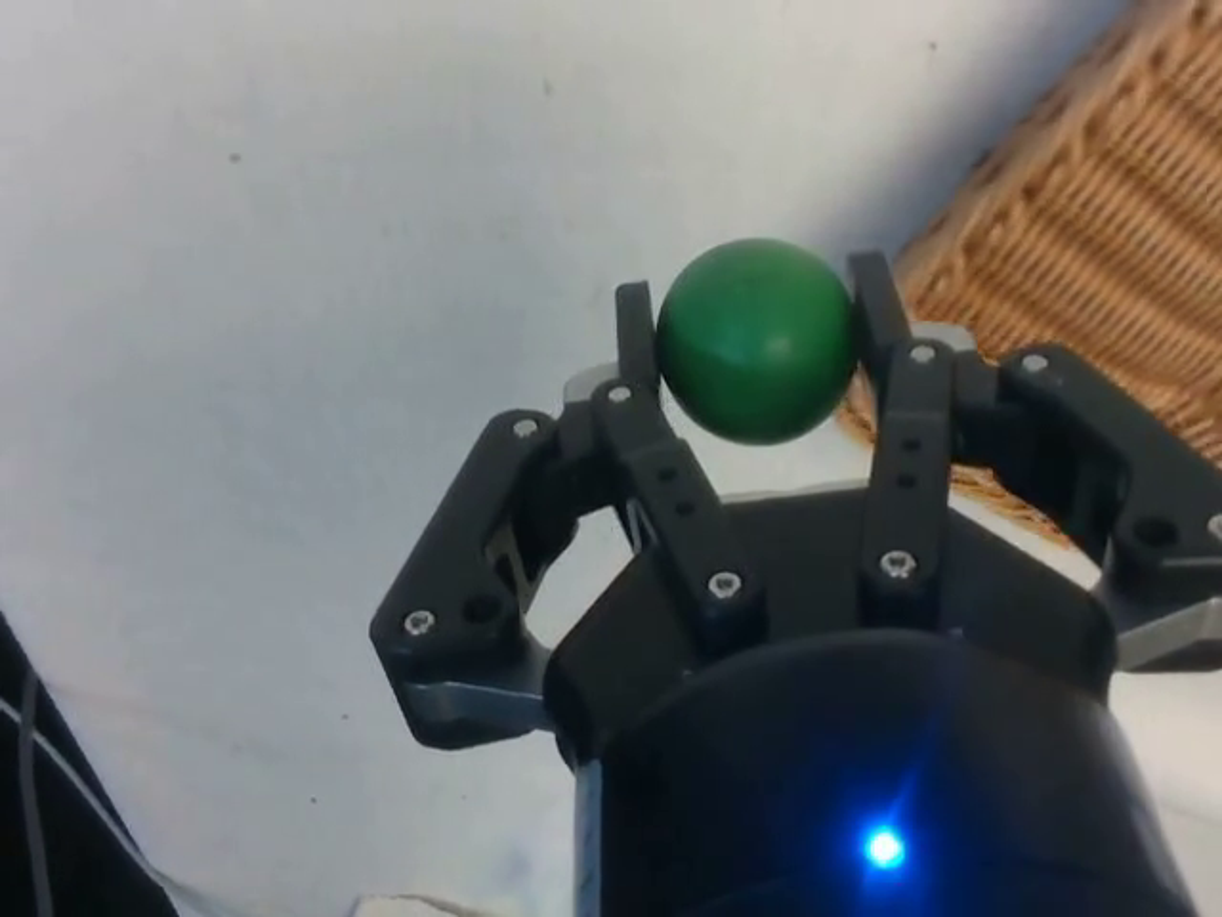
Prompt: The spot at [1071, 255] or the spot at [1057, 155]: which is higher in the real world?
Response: The spot at [1057, 155].

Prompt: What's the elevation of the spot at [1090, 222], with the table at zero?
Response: 1.6 cm.

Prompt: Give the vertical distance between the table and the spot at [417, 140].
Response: 0.0 cm.

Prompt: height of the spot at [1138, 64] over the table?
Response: 6.5 cm.

